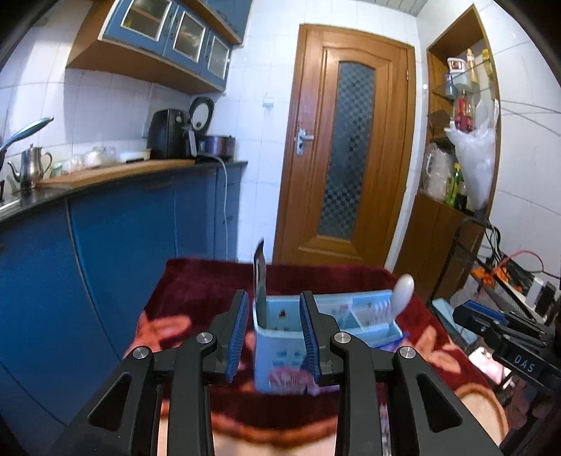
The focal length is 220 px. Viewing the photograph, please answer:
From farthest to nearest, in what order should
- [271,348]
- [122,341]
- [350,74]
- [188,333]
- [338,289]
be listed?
[350,74]
[122,341]
[338,289]
[188,333]
[271,348]

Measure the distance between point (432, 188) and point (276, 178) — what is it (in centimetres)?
103.1

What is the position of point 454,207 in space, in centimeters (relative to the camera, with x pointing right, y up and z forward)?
(88.8, 16.0, 79.3)

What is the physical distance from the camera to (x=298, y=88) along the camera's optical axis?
1.183 meters

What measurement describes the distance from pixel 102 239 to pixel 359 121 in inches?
58.63

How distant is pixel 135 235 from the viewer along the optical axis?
60.8 centimetres

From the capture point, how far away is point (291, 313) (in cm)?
25.3

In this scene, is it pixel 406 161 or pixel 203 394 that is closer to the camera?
pixel 203 394

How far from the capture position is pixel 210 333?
0.081m

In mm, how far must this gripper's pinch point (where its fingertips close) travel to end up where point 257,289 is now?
86

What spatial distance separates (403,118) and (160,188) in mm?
1490

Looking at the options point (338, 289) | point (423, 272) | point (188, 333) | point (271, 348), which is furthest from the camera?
point (423, 272)

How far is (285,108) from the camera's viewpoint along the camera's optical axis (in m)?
1.269

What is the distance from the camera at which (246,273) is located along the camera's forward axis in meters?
0.477

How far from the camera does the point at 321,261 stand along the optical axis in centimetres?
158.3

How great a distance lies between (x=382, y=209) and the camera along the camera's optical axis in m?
1.370

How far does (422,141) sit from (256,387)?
1.572 metres

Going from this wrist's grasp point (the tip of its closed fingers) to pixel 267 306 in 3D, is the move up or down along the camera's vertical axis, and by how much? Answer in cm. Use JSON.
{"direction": "down", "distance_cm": 4.2}

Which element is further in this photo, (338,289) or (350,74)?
(350,74)

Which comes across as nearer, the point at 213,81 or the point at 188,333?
the point at 188,333

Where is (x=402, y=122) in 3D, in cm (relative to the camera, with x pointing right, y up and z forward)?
(85.8, 79.7, 112.2)

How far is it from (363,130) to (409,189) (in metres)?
0.511

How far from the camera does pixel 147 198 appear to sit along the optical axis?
635 millimetres

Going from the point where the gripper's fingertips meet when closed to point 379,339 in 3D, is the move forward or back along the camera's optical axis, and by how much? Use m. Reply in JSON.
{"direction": "forward", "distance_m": 0.073}

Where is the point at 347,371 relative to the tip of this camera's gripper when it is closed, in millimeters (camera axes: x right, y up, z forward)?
(24, -8, -72)

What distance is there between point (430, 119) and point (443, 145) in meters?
0.183

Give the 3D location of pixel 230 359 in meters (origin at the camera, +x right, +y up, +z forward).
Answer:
(-0.017, -0.045, 0.072)
